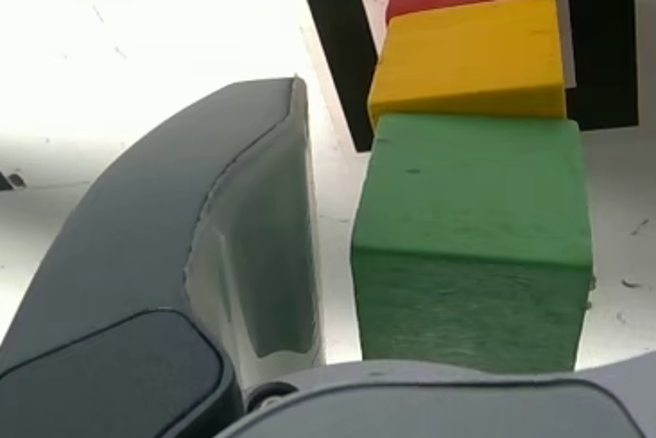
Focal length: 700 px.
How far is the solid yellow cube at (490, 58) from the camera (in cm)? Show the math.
Real span: about 3.7 cm
Endpoints: (378, 63), (559, 56)
Span in pixels = sqrt((559 - 378)^2 + (63 - 56)^2) = 181 px
Depth = focal length * real span / span in pixels = 700 * 3.7 / 181 = 14.3 cm
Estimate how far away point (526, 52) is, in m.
0.138
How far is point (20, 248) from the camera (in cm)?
35.8
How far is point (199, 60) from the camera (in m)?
0.255
